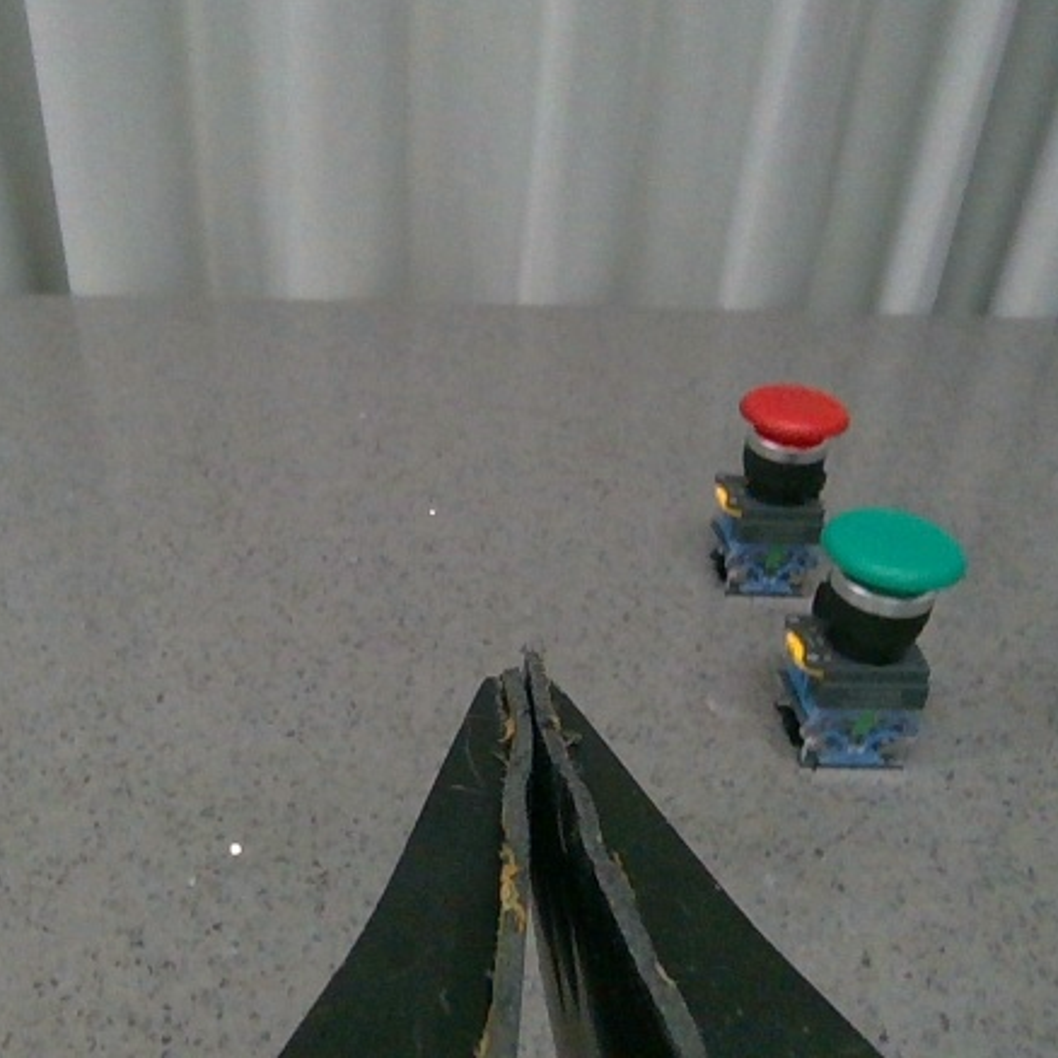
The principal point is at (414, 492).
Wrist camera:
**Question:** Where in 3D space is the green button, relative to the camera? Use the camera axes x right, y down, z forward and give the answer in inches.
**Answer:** (5.2, 0.6, 10.4)

